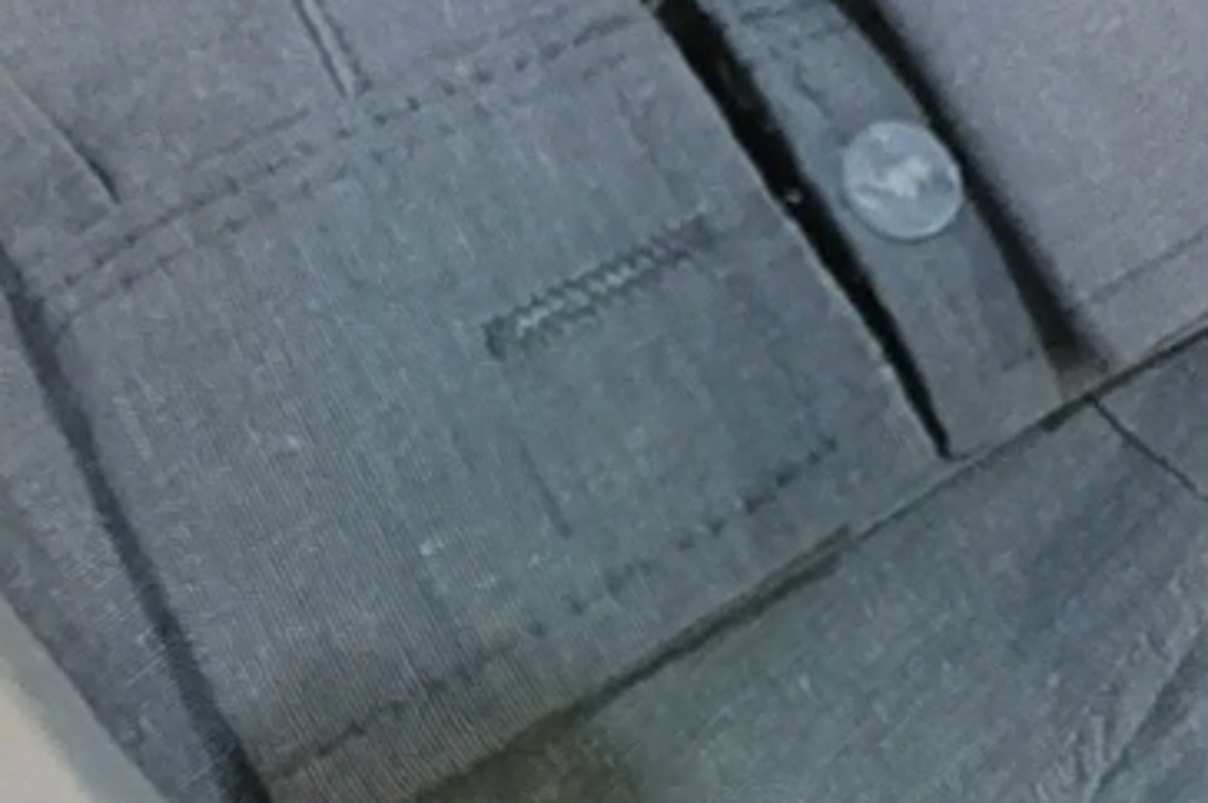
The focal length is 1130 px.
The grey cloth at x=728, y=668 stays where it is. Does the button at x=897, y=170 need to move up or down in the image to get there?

down

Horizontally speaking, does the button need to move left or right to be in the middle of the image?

left

